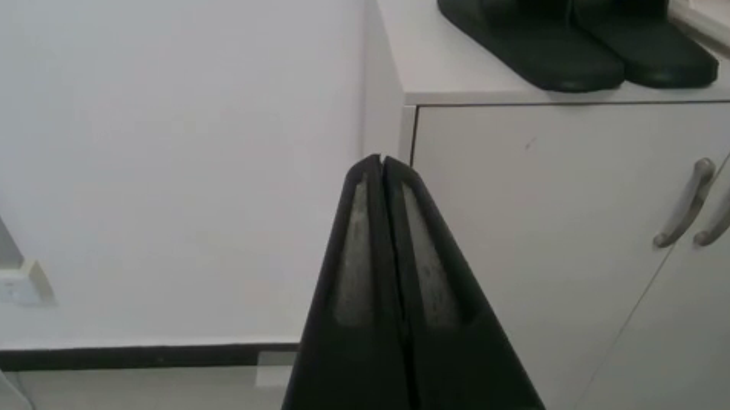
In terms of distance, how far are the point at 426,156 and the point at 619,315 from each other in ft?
0.852

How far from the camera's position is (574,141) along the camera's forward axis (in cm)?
30.9

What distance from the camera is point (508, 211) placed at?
1.118ft

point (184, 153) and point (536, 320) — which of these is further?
point (184, 153)

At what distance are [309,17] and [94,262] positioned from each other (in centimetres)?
44.7

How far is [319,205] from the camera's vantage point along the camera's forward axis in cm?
63.1

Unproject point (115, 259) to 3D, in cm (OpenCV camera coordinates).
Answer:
(-34.1, 7.4, 66.3)

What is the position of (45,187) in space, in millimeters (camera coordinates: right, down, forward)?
(-386, -21, 577)

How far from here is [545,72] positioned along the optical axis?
0.915 feet

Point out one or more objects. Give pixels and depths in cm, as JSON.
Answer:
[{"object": "door handles", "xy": [698, 195], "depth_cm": 34.1}, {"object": "black slippers", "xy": [580, 13], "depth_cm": 34.7}]

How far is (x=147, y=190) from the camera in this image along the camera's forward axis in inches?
23.41

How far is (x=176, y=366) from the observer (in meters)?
0.819

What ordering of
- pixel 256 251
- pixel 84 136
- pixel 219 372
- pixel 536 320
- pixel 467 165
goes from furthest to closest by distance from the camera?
pixel 219 372
pixel 256 251
pixel 84 136
pixel 536 320
pixel 467 165

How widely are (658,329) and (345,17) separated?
409 mm

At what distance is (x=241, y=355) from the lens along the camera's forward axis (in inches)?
32.24

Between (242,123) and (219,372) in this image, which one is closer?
(242,123)

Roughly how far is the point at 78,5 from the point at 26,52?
3.12 inches

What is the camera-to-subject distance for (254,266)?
0.695 meters
